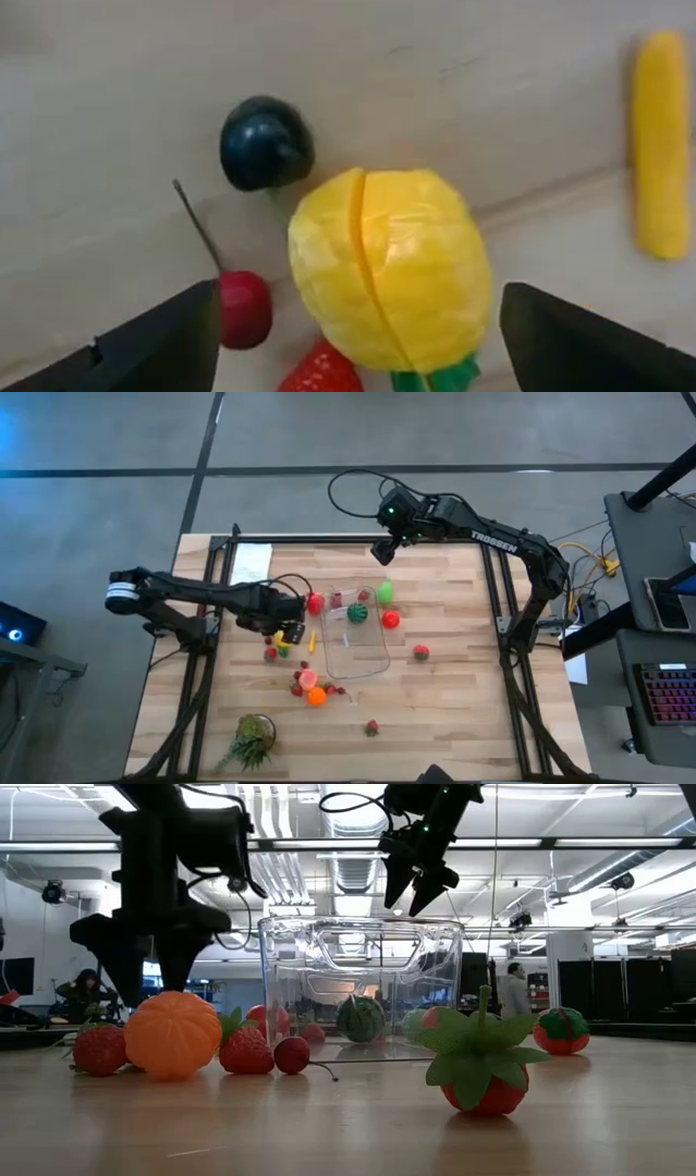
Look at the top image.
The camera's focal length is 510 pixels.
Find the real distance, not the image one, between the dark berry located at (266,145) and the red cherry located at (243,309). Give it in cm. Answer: Just about 4.7 cm.
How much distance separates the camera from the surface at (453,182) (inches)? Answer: The depth is 6.1 in.
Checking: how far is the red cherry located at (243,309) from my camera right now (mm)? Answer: Somewhere near 140 mm.
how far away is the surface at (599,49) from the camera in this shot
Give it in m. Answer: The depth is 0.147 m.
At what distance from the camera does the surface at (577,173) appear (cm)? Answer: I'd estimate 15.7 cm.
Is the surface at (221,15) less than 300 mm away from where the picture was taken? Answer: yes
